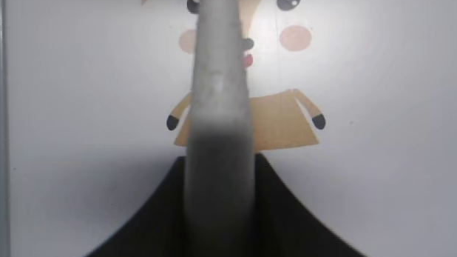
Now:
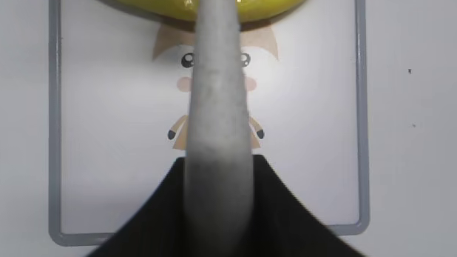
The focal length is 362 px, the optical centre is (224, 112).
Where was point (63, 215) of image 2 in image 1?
[14, 243]
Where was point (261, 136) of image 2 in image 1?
[320, 125]
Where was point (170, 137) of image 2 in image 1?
[170, 126]
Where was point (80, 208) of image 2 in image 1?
[38, 233]
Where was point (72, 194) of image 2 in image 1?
[25, 211]
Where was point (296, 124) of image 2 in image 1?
[381, 105]
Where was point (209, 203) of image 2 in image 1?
moved
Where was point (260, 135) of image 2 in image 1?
[319, 123]
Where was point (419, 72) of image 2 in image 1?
out of view
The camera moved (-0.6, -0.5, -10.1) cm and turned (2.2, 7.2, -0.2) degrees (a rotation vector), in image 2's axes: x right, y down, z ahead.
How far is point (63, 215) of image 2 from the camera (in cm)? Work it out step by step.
Same point in image 1: (14, 243)
Lens distortion: small
With the camera's turn undone = (14, 243) rotated by (-2.2, -7.2, 0.2) degrees = (-57, 271)
Parallax in x = -57 − 63 = -120 px
Pixels from centre = -57 − 224 = -281 px
Depth = (focal length × move right − pixels from centre × move ahead) ÷ parallax = (362 × (-0.6) − (-281) × (-10.1)) ÷ (-120) = (-217.2 − 2838.1) ÷ (-120) = -3055.3 ÷ (-120) = 25.5 cm
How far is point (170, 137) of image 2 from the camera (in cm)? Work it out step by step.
Same point in image 1: (170, 126)
Lens distortion: small
With the camera's turn undone = (170, 126) rotated by (-2.2, -7.2, 0.2) degrees = (122, 140)
Parallax in x = 122 − 170 = -48 px
Pixels from centre = 122 − 224 = -102 px
Depth = (focal length × move right − pixels from centre × move ahead) ÷ parallax = (362 × (-0.6) − (-102) × (-10.1)) ÷ (-48) = (-217.2 − 1030.2) ÷ (-48) = -1247.4 ÷ (-48) = 26.0 cm
